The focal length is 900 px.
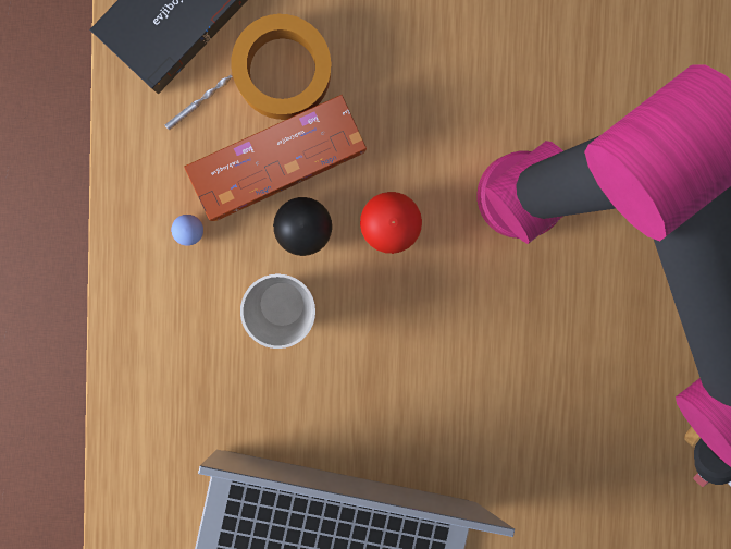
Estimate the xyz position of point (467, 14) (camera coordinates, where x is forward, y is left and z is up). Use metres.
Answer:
(1.049, -0.119, 0.304)

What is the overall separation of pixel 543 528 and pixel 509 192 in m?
0.425

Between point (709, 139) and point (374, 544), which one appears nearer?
point (709, 139)

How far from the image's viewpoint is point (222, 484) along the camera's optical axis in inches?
41.37

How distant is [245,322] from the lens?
37.76 inches

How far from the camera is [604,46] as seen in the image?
1.058m

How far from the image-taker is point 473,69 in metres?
1.052

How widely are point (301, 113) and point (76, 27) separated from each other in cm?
114.0

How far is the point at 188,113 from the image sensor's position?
1034mm

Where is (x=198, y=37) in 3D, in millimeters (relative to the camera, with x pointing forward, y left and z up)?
(998, 185, 262)

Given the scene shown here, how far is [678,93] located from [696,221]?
0.083m

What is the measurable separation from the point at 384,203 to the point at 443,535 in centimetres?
40.1

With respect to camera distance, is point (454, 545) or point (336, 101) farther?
point (454, 545)

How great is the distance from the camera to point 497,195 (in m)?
0.939

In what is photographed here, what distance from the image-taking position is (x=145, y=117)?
103.8 centimetres

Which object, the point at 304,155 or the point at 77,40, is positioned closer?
the point at 304,155

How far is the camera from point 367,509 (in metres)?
1.060
